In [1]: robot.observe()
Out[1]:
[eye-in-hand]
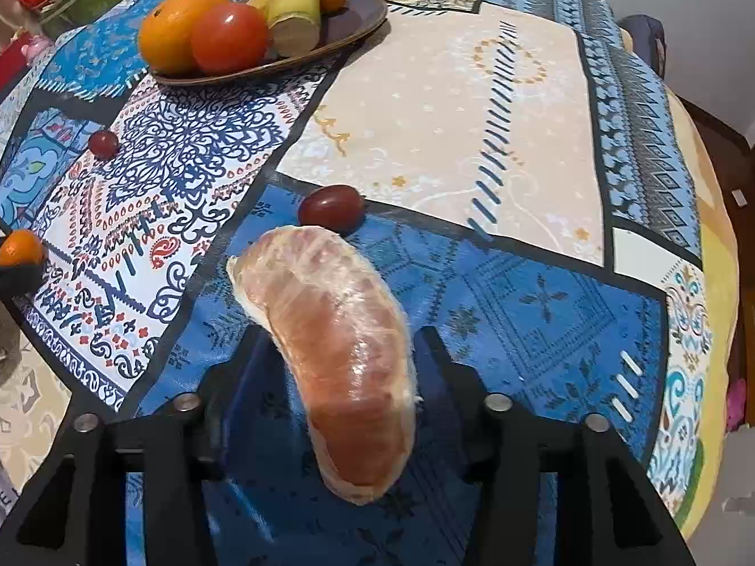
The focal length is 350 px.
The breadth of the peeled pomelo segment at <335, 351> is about 39 mm.
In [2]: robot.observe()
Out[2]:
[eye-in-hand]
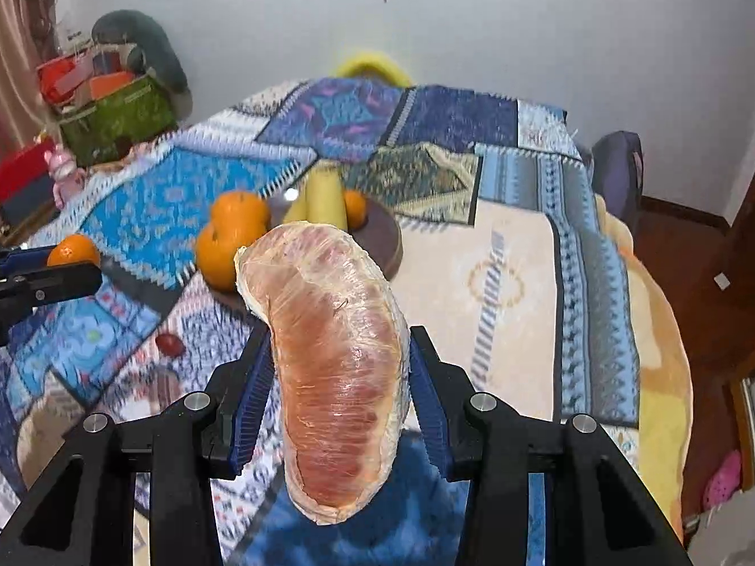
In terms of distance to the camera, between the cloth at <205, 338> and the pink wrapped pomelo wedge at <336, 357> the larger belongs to the cloth.
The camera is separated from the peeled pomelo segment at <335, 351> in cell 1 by 102 mm.
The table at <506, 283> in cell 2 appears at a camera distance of 286 mm.
